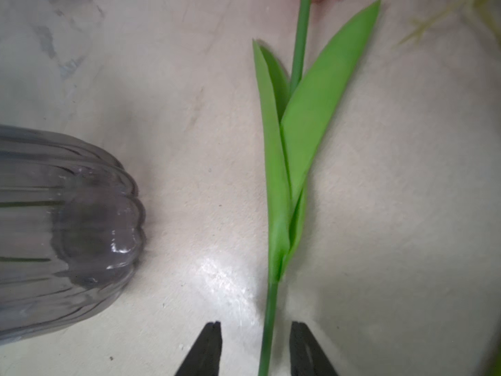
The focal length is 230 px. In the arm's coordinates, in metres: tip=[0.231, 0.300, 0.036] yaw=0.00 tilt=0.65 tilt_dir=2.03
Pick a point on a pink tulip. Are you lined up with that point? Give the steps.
Pink tulip: pixel (267, 345)
Spot straight below the gripper: (268, 322)
Gap right in the picture ≈ -0.001 m
Gap up in the picture ≈ -0.011 m
Picture right, in the arm's axes = (cos(yaw), sin(yaw)) = (cos(0.00), sin(0.00)) = (1.000, 0.000)
Picture up, in the arm's axes = (-sin(yaw), cos(yaw)) = (0.000, 1.000)
Move = gap right × picture right + gap up × picture up = -0.001 × (1.000, 0.000) + (-0.011) × (0.000, 1.000) = (-0.001, -0.011) m
Goal = tip + move = (0.231, 0.300) + (-0.001, -0.011) = (0.230, 0.289) m
Distance to move = √((-0.001)² + (-0.011)²) = 0.011 m
Lined up (within 0.02 m)? 0.011 < 0.02, so yes
